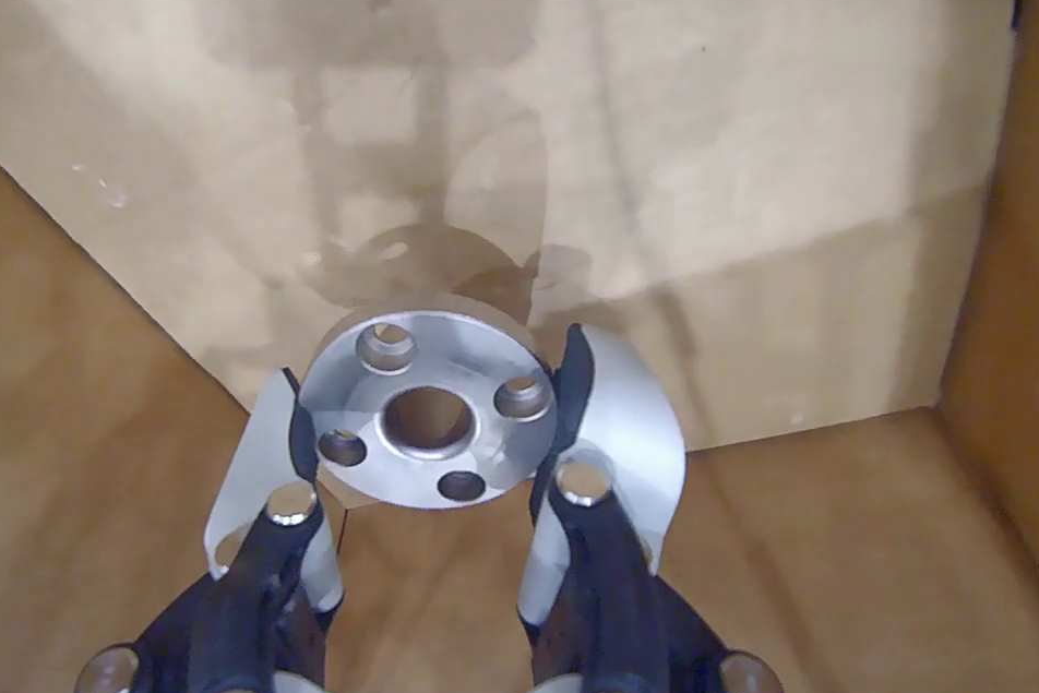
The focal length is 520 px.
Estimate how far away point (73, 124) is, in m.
0.12
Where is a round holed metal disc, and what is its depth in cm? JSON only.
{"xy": [433, 407], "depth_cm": 12.0}
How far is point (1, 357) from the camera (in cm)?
12.1
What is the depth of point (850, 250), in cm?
12.2
